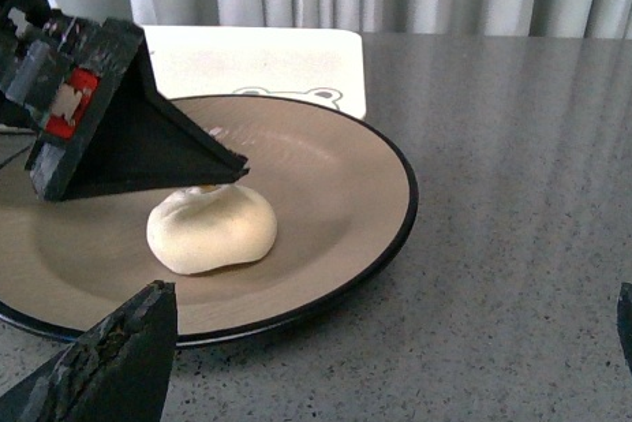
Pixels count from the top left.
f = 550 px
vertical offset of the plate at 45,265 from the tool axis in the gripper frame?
3 in down

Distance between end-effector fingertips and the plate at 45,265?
about 8 in

